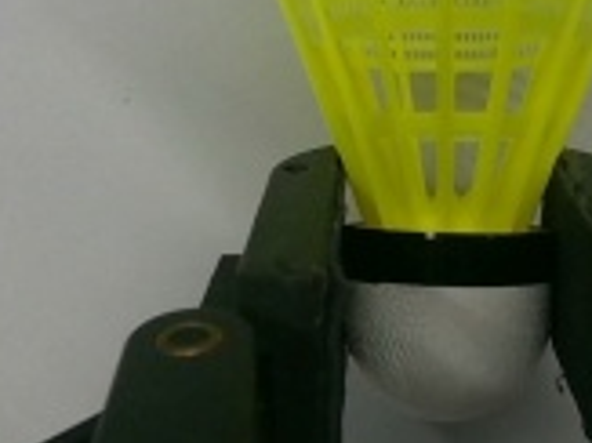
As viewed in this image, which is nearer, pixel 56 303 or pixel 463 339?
pixel 463 339

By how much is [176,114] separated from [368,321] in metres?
0.062

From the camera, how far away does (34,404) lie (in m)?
0.121

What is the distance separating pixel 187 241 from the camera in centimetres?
12.4

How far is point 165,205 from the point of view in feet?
0.412

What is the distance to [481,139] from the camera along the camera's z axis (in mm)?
72

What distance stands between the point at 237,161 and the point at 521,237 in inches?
2.34

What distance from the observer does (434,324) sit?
3.00 inches

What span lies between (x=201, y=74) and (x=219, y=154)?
1.4 cm

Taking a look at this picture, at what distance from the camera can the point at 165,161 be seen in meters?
0.127

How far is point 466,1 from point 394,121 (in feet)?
0.042

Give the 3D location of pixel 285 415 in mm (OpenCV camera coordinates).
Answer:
(-1, 16, 67)

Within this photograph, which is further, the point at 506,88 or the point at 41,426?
the point at 41,426

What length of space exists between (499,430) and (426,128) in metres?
0.058

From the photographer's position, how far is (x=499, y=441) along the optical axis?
112 mm

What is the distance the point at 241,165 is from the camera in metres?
0.126

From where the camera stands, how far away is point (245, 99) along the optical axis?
12.8cm

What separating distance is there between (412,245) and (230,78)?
0.064 meters

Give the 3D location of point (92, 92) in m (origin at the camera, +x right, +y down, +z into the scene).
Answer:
(-0.033, -0.021, 0.132)

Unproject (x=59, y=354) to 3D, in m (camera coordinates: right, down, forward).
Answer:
(-0.034, 0.019, 0.122)

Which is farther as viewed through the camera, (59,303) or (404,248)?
(59,303)
